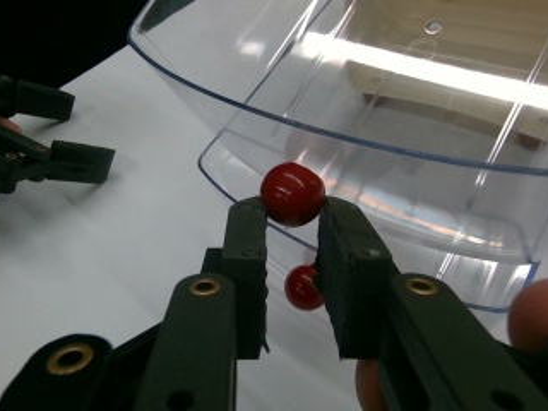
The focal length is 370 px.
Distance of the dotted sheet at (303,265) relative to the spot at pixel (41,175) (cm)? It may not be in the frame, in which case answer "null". null
